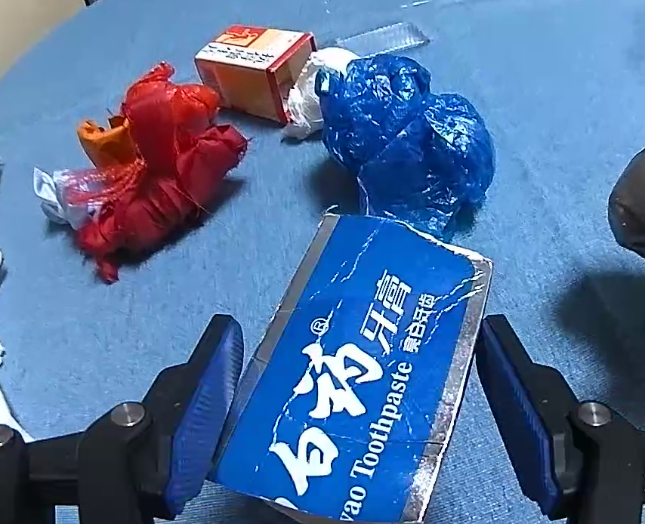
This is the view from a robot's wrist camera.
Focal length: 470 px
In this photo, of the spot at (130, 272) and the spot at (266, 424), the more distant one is the spot at (130, 272).
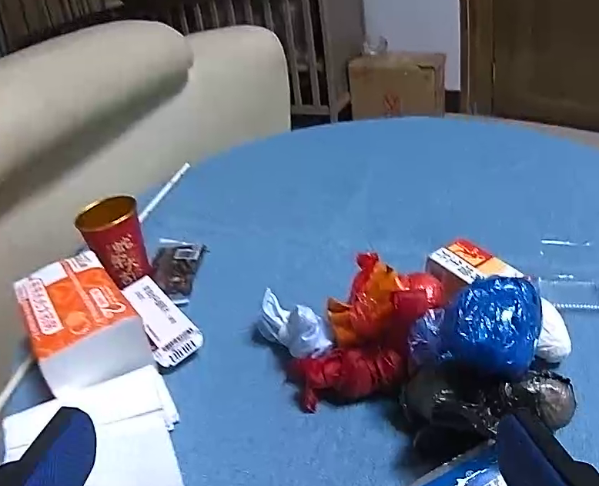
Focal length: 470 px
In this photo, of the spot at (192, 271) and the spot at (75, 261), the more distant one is the spot at (192, 271).
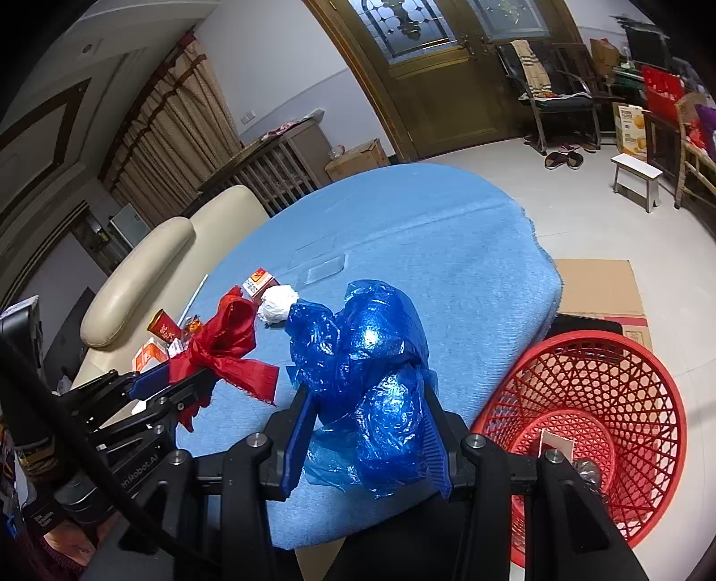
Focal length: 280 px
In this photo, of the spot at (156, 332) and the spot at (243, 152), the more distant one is the spot at (243, 152).
